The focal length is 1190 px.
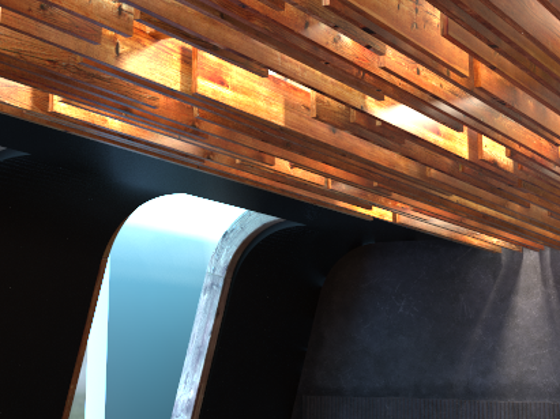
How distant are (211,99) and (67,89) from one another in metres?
0.56

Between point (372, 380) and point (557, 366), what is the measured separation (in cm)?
159

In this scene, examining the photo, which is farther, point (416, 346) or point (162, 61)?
point (416, 346)

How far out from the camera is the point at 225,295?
376 inches

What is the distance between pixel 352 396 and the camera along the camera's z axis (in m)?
10.7

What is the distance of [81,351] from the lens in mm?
8085

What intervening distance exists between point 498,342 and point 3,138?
17.7 feet

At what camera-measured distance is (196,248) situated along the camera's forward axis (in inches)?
448

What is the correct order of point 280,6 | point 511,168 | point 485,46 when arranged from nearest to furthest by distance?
1. point 280,6
2. point 485,46
3. point 511,168

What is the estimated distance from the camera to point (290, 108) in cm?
518

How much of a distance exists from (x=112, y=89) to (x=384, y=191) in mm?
2743

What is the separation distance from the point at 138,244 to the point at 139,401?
1.35 metres

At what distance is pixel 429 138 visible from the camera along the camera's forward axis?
5445 millimetres

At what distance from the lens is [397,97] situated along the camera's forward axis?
4599 millimetres

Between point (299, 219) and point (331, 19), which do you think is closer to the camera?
point (331, 19)

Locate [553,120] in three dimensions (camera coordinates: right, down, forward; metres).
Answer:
(1.17, -0.39, 5.22)

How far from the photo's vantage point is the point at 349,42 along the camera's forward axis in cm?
407

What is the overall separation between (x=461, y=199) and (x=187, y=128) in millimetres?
2693

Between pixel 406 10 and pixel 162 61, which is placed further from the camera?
pixel 162 61

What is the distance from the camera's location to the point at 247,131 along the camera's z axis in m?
5.26

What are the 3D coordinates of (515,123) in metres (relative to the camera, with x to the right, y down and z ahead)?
(1.05, -0.39, 5.44)

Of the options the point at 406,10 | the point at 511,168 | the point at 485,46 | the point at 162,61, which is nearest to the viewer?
the point at 406,10

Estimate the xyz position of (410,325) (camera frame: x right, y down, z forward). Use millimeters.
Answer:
(1105, 978, 10483)
